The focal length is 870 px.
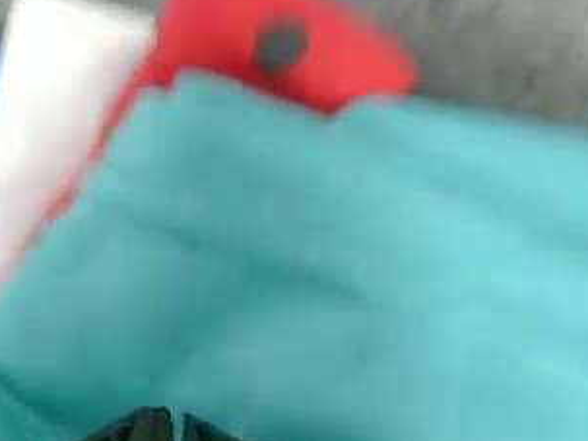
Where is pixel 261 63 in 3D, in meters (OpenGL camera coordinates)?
(-0.006, 0.026, -0.147)

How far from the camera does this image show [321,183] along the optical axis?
139mm

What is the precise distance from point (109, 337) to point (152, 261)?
14 mm

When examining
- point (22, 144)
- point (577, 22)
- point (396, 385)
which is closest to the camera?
point (396, 385)

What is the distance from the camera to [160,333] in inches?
5.48

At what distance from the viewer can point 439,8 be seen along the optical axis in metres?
0.195

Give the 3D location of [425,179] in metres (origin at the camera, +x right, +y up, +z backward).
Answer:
(0.021, 0.006, -0.140)

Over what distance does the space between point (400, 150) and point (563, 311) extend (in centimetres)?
3.6

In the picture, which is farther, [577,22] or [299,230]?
[577,22]

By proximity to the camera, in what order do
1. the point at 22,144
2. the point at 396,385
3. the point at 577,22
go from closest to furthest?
the point at 396,385 < the point at 22,144 < the point at 577,22

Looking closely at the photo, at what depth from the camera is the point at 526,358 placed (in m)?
0.137

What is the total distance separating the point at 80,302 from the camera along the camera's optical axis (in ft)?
0.454

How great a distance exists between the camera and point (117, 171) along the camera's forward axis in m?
0.140

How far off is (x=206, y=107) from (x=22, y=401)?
0.182ft

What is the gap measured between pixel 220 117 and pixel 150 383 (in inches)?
1.75

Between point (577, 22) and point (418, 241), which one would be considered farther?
point (577, 22)

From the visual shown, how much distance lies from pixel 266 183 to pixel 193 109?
1.7 centimetres

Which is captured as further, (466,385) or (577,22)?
(577,22)

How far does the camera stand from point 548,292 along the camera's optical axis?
0.455 ft

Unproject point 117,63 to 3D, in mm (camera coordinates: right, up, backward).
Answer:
(-32, 28, -159)

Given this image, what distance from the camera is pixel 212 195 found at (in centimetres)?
13.9

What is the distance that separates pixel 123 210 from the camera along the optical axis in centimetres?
14.0
